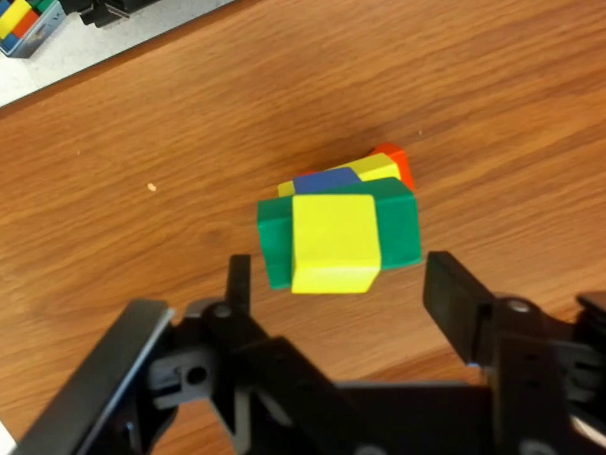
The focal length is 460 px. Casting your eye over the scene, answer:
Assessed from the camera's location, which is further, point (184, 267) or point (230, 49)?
point (184, 267)

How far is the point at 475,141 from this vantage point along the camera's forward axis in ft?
0.94

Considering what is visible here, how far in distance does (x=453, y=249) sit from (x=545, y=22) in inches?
5.47

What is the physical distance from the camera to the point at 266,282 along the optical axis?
12.20 inches

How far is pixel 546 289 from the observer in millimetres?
323

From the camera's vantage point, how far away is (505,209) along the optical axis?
0.991 ft

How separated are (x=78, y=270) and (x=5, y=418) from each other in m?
0.14

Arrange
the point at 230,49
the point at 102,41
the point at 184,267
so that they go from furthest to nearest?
1. the point at 102,41
2. the point at 184,267
3. the point at 230,49

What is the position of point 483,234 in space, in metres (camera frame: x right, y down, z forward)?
(0.115, 0.004, 0.307)

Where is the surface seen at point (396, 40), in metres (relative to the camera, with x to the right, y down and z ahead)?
(0.052, -0.105, 0.265)

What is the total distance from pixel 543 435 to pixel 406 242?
10.5 cm

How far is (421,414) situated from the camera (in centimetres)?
9.0

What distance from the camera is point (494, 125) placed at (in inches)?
11.17

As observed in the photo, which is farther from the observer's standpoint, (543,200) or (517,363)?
(543,200)

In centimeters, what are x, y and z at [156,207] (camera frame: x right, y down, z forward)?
(-9.2, -1.3, 28.6)

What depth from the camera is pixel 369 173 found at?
8.92 inches

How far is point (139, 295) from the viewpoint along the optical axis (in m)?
0.30

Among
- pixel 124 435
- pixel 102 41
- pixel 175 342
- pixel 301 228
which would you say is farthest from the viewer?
pixel 102 41

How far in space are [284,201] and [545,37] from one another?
7.43 inches

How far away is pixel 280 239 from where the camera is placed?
0.17 meters

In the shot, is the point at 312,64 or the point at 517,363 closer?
the point at 517,363

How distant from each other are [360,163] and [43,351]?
10.05 inches

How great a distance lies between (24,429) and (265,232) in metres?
0.30
